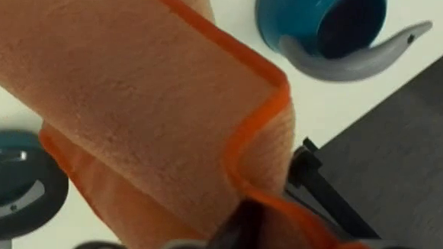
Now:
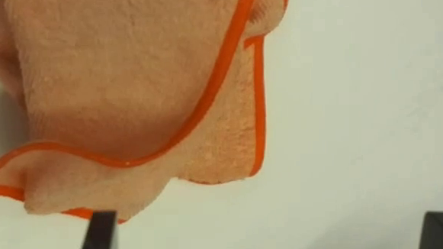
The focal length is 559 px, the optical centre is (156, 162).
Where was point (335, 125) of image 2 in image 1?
out of view
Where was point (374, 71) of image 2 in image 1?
out of view
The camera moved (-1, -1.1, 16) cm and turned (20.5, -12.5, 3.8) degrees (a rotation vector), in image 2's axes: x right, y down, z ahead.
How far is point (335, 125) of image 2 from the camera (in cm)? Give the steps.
Match in image 1: out of view, so can't triangulate
Estimated depth: about 32.5 cm
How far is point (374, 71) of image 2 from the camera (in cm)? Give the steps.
Match in image 1: out of view, so can't triangulate
Estimated depth: about 32.1 cm
